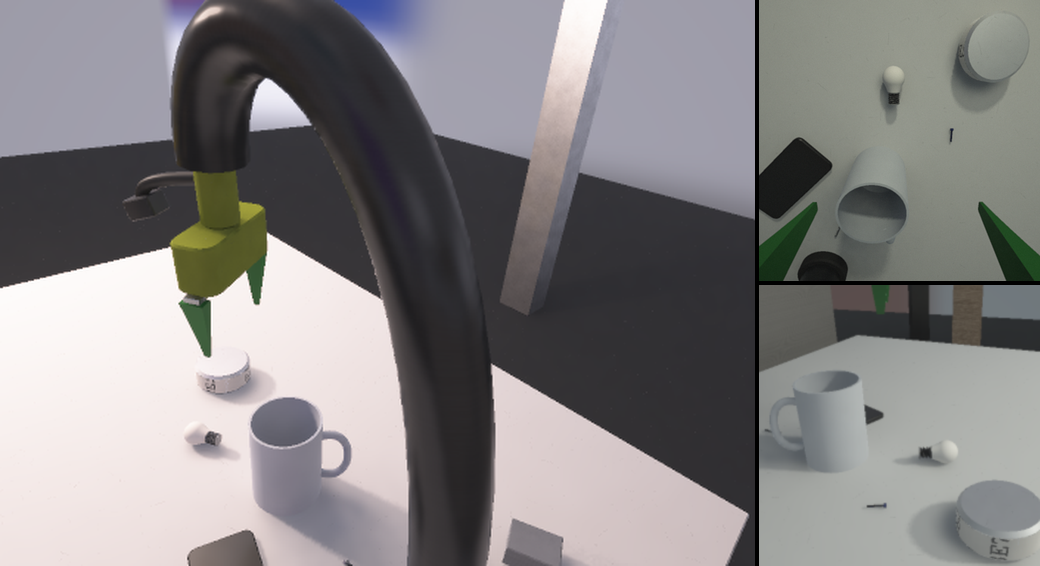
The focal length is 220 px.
**Question:** I'm trying to figure out if the phone near (787, 178) or the bulb near (894, 83) is closer to the camera. Which? Reply in plain English.
**Answer:** the bulb

**Question:** Please report the distance between the lens and the can near (994, 46). Reply in plain English.
**Answer:** 26.9 cm from the camera.

**Question:** Please verify whether the lens is less than 66 cm from the surface at (964, 161).
**Answer:** Yes.

**Question:** Given the surface at (924, 24) and the bolt near (951, 134), return the one closer to the camera. Reply in plain English.
**Answer:** The surface at (924, 24) is closer to the camera.

